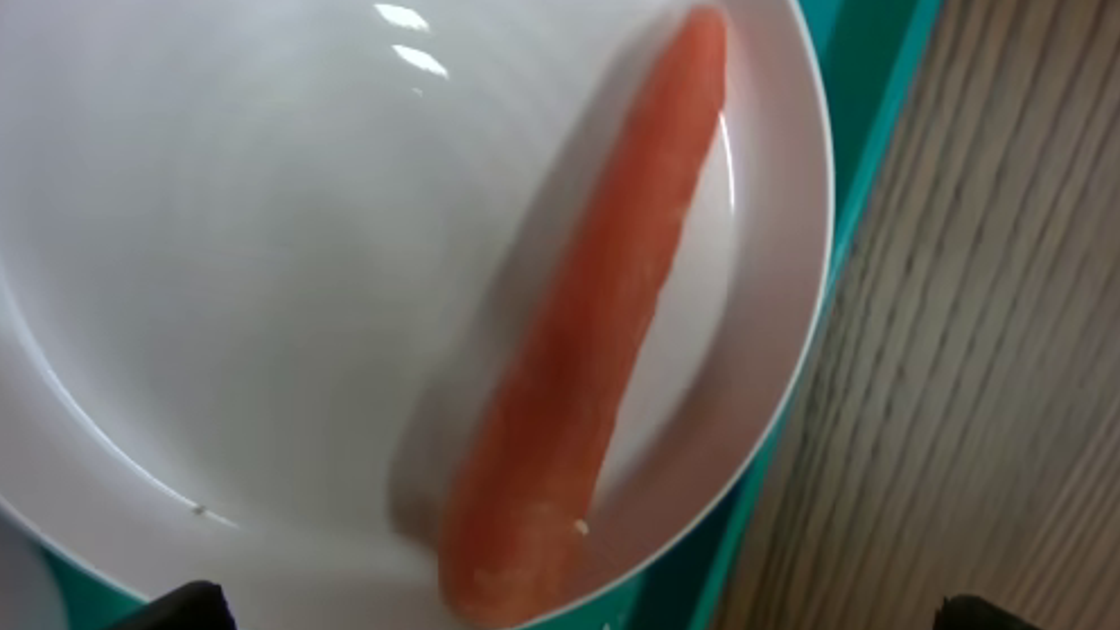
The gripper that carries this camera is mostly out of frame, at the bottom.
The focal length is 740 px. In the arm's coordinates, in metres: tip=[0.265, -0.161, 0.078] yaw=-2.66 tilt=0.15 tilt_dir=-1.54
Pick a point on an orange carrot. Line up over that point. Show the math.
Orange carrot: pixel (525, 484)
Going straight down, the gripper lands at: (560, 424)
Error right in the picture ≈ -0.008 m
Error up in the picture ≈ -0.011 m
Picture right, in the arm's axes = (cos(yaw), sin(yaw)) = (cos(-2.66), sin(-2.66)) = (-0.886, -0.463)
Picture up, in the arm's axes = (-sin(yaw), cos(yaw)) = (0.463, -0.886)
Move = error right · picture right + error up · picture up = -0.008 · (-0.886, -0.463) + (-0.011) · (0.463, -0.886) = (0.002, 0.013) m
Target = tip + move = (0.265, -0.161) + (0.002, 0.013) = (0.267, -0.148) m
Distance to move = √(0.002² + 0.013²) = 0.013 m
Lined up to begin with (within 0.02 m)? 0.013 < 0.02, so yes
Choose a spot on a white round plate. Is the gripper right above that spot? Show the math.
White round plate: pixel (229, 161)
Going straight down, the gripper lands at: (560, 424)
Error right in the picture ≈ -0.068 m
Error up in the picture ≈ 0.053 m
Picture right, in the arm's axes = (cos(yaw), sin(yaw)) = (cos(-2.66), sin(-2.66)) = (-0.886, -0.463)
Picture up, in the arm's axes = (-sin(yaw), cos(yaw)) = (0.463, -0.886)
Move = error right · picture right + error up · picture up = -0.068 · (-0.886, -0.463) + 0.053 · (0.463, -0.886) = (0.085, -0.015) m
Target = tip + move = (0.265, -0.161) + (0.085, -0.015) = (0.350, -0.176) m
Distance to move = √(0.085² + (-0.015)²) = 0.086 m
Lined up (within 0.02 m)? 0.086 ≥ 0.02, so no
